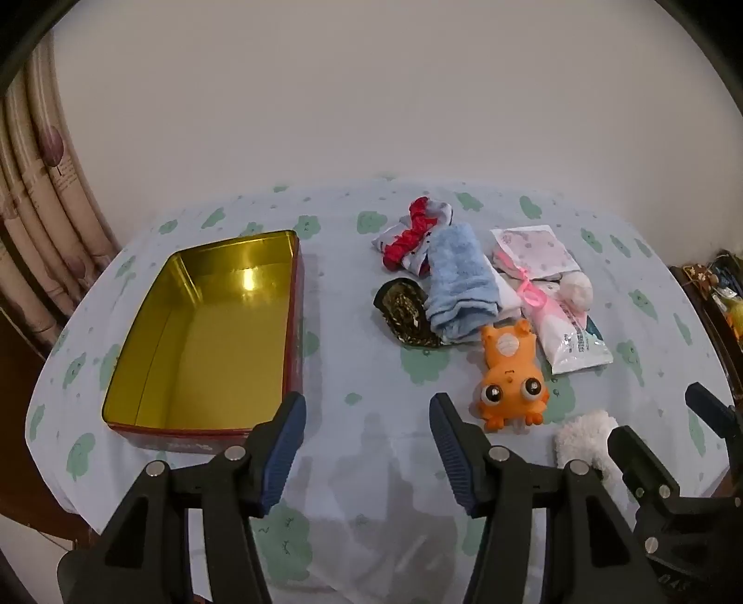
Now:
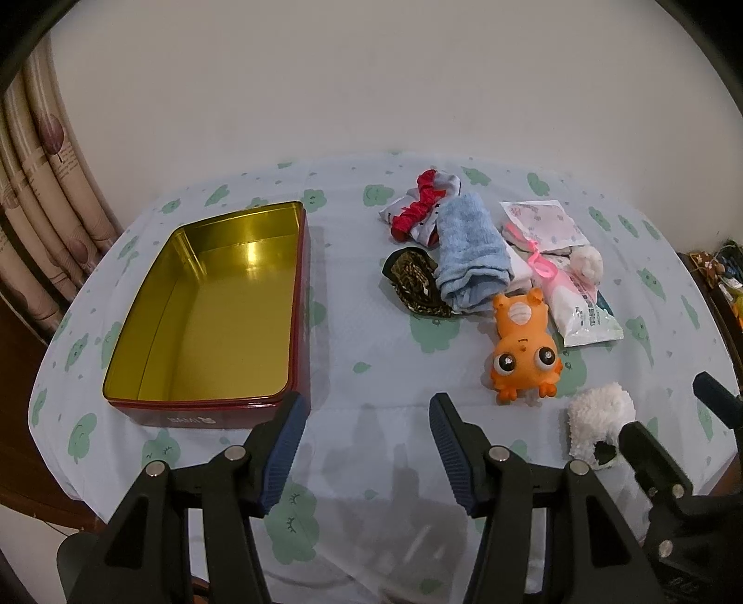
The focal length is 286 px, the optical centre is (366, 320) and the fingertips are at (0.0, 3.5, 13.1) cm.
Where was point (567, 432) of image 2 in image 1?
[554, 459]
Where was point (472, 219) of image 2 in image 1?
[463, 250]
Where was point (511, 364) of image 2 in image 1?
[498, 394]
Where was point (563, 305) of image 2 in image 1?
[552, 334]
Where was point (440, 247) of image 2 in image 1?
[431, 278]
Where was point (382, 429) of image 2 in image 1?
[375, 458]
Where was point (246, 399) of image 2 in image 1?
[241, 430]
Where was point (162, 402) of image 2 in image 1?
[160, 428]
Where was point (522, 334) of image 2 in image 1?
[509, 365]
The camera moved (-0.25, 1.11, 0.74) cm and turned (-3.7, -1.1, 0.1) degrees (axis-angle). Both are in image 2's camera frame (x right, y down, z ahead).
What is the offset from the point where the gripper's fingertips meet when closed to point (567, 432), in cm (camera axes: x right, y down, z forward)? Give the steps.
In image 1: (554, 459)
Lens distortion: too large to triangulate
Estimated depth ≈ 17.1 cm
Right of the camera ≈ 15.8 cm
Down from the camera ≈ 8.7 cm
Offset = (right, down, depth) - fingertips = (15.8, 8.7, 17.1) - (0.0, 3.5, 13.1) = (15.8, 5.2, 4.0) cm
Would closing now pinch that exact spot? no
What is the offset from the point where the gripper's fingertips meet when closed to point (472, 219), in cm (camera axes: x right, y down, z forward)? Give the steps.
In image 1: (463, 250)
Lens distortion: too large to triangulate
Estimated depth ≈ 23.9 cm
Right of the camera ≈ 9.8 cm
Down from the camera ≈ -9.4 cm
Offset = (right, down, depth) - fingertips = (9.8, -9.4, 23.9) - (0.0, 3.5, 13.1) = (9.8, -12.9, 10.8) cm
Would closing now pinch that exact spot? no
